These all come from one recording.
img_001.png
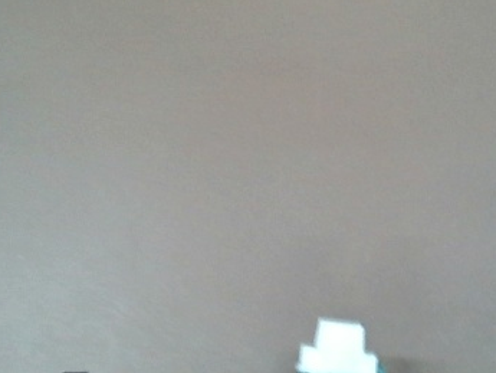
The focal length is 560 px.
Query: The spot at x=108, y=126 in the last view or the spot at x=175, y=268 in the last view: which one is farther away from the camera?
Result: the spot at x=108, y=126 in the last view
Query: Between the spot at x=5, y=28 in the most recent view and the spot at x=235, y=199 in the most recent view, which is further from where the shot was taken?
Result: the spot at x=5, y=28 in the most recent view
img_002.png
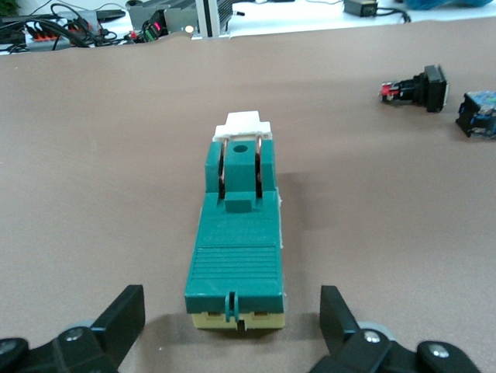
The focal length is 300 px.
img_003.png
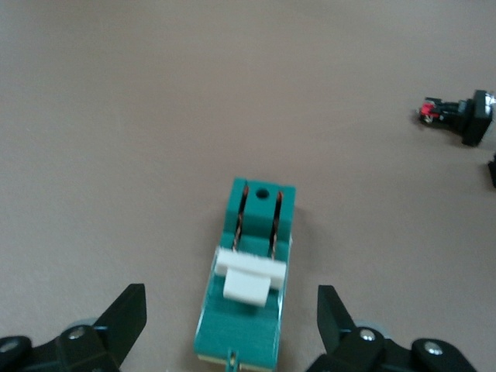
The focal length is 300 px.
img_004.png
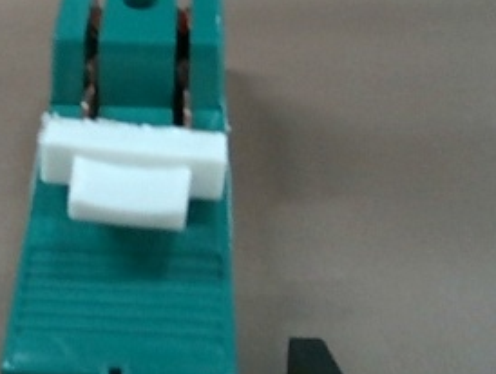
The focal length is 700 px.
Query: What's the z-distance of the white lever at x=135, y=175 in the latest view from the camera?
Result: around 5.4 inches
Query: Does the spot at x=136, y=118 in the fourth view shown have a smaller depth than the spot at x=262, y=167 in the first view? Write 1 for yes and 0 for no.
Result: 1
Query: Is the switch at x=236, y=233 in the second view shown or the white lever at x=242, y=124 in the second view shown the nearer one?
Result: the switch
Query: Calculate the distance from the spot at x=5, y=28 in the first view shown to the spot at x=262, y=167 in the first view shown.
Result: around 11.4 inches
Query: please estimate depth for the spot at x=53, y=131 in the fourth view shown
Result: around 5.5 inches
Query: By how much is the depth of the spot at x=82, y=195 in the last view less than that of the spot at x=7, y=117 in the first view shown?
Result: 13.2 inches
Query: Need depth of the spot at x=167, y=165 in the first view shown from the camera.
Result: around 16.1 inches
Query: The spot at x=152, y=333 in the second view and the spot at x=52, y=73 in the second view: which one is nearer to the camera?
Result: the spot at x=152, y=333 in the second view
